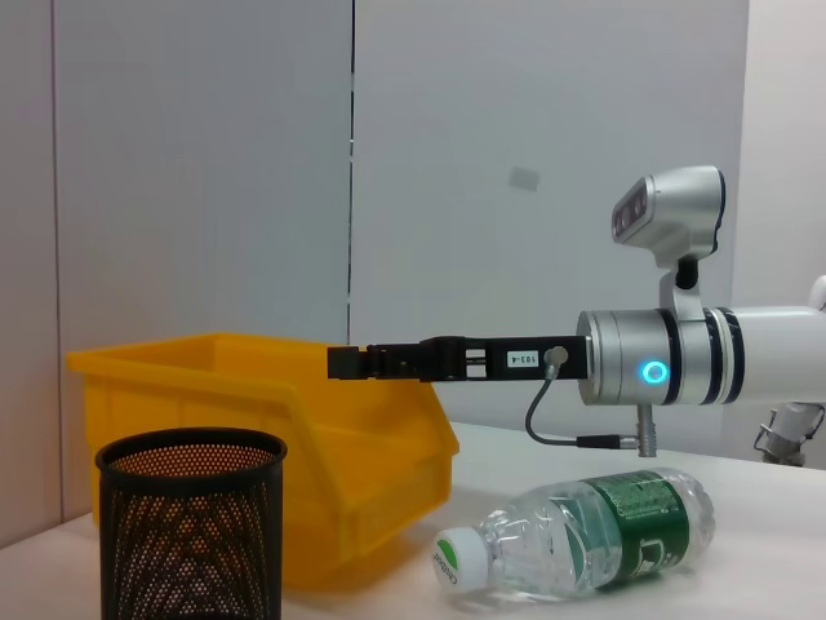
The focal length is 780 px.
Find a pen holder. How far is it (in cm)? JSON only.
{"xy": [191, 525], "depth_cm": 32.3}
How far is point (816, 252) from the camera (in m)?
2.235
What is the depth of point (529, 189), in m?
0.814
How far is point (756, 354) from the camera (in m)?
0.453
